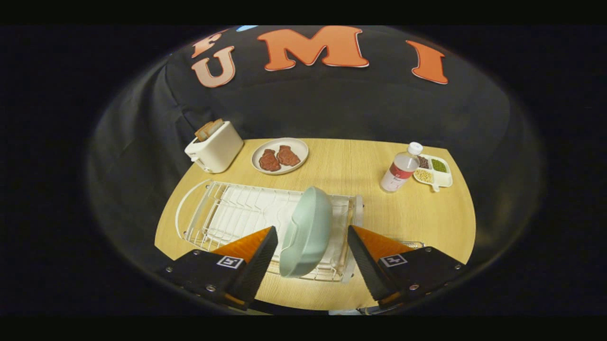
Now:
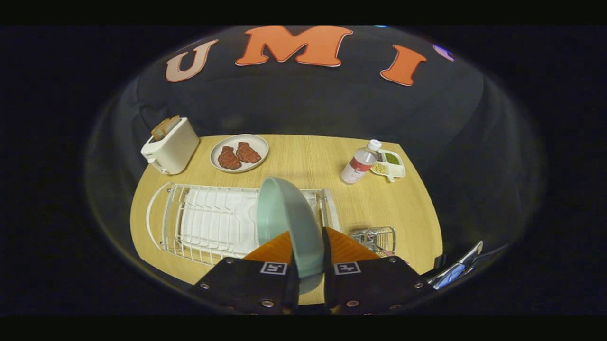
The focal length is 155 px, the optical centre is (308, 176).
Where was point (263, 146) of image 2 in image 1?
[304, 149]
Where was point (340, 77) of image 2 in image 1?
[373, 77]
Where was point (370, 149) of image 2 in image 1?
[410, 153]
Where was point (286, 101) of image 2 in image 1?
[325, 105]
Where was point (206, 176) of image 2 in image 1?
[246, 176]
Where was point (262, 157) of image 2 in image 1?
[301, 160]
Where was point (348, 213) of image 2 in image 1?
[382, 223]
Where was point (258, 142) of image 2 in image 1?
[299, 146]
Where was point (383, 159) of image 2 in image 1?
[429, 166]
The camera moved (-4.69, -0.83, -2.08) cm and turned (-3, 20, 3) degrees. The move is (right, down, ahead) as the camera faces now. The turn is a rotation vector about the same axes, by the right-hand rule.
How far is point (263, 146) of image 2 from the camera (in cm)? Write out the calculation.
In image 1: (304, 149)
Lens distortion: too large to triangulate
Estimated depth ≈ 49.0 cm
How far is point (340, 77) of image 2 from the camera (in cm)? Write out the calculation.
In image 1: (373, 77)
Lens distortion: too large to triangulate
Estimated depth ≈ 40.2 cm
